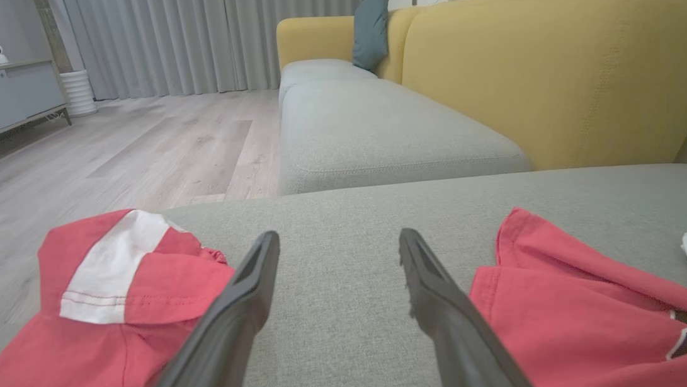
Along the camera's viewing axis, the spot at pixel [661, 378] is 170 mm out.
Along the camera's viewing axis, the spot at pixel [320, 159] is 657 mm out.
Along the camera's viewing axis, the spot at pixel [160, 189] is 1331 mm out.
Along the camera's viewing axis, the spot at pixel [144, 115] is 2655 mm out.
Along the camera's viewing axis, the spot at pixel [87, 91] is 2700 mm out.
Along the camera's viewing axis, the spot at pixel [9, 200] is 1260 mm out.
